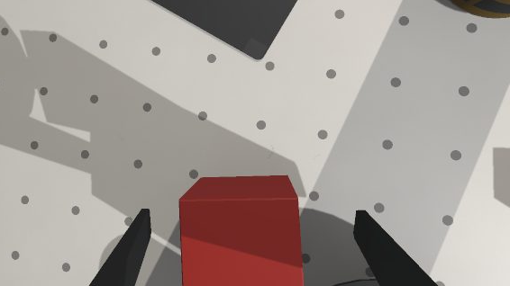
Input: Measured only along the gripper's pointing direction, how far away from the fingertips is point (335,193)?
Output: roughly 1.8 cm
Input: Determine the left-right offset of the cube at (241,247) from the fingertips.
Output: 0.5 cm left
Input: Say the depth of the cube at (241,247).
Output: roughly 10.4 cm
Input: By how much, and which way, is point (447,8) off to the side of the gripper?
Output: 8.9 cm right
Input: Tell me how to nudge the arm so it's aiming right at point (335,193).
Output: 3.9 cm right; 0.2 cm up
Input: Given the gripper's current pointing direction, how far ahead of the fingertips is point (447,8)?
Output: roughly 4.0 cm
